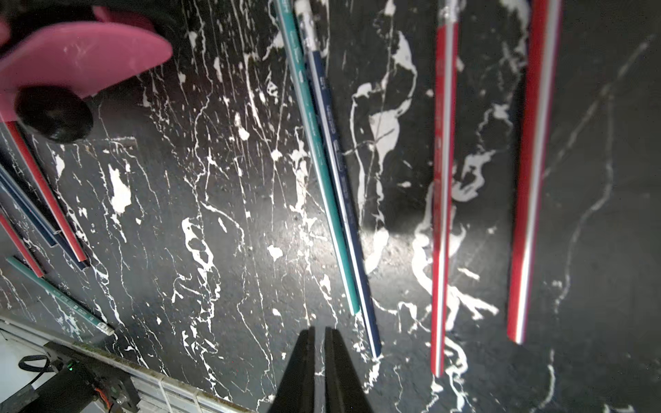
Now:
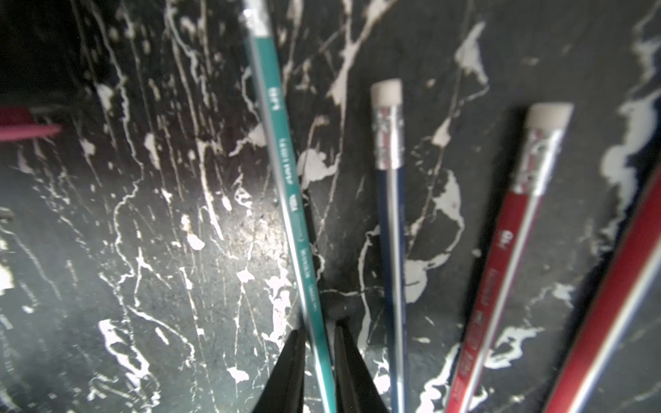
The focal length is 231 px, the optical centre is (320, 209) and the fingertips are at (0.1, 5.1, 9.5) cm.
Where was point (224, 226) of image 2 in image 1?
[261, 116]
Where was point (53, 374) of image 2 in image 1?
[149, 281]
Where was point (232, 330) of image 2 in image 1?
[269, 207]
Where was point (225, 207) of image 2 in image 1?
[261, 100]
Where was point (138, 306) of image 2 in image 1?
[207, 200]
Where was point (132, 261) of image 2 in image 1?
[204, 160]
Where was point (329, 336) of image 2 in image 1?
[338, 196]
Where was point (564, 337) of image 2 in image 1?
[513, 155]
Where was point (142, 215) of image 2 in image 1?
[211, 120]
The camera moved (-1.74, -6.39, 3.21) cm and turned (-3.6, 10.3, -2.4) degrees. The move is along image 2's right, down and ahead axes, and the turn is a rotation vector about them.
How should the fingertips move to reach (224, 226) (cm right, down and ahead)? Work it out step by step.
In image 1: (261, 116)
Lens distortion: small, but non-square pixels can throw off triangulation
Depth by eye ≈ 8.6 cm
Right of the camera = (x − centre x) × depth ÷ focal length = (224 − 320) × 8.6 ÷ 231 = -3.6 cm
Down from the camera = (y − centre y) × depth ÷ focal length = (226 − 209) × 8.6 ÷ 231 = 0.6 cm
Offset = (right, down, depth) − fingertips = (-3.6, 0.6, 8.6) − (0.1, 5.1, 9.5) = (-3.7, -4.5, -0.9) cm
Between the fingers? no
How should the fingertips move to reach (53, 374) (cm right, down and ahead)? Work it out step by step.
In image 1: (149, 281)
Lens distortion: small
With the camera's turn undone = (149, 281) rotated by (3.6, -10.3, 2.4) degrees = (75, 267)
Disparity in y = 267 − 374 = -107 px
Pixels from centre = 267 − 209 = 58 px
Depth = (focal length × move down − pixels from centre × move ahead) ÷ disparity = (231 × (-6.39) − 58 × 3.21) ÷ (-107) = (-1476.09 − 186.18) ÷ (-107) = -1662.27 ÷ (-107) = 15.5 cm
Right of the camera ≈ -18.0 cm
Down from the camera ≈ 10.4 cm
Offset = (right, down, depth) − fingertips = (-18.0, 10.4, 15.5) − (0.1, 5.1, 9.5) = (-18.1, 5.3, 6.0) cm
Between the fingers? no
